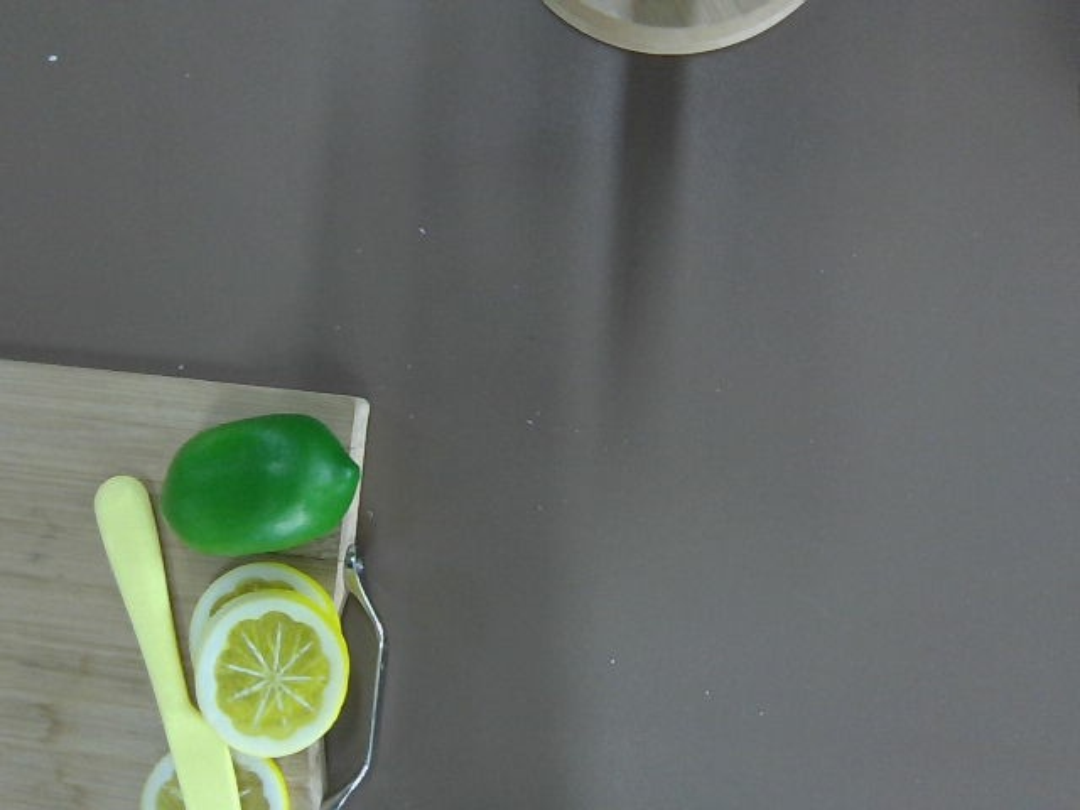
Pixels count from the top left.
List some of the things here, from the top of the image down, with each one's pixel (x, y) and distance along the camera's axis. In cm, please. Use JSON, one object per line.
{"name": "yellow spatula", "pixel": [127, 527], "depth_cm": 30.5}
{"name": "lemon slice", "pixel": [247, 577], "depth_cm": 30.2}
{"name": "lemon slice", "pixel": [270, 669], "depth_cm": 29.2}
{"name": "wooden cutting board", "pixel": [80, 726], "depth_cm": 31.3}

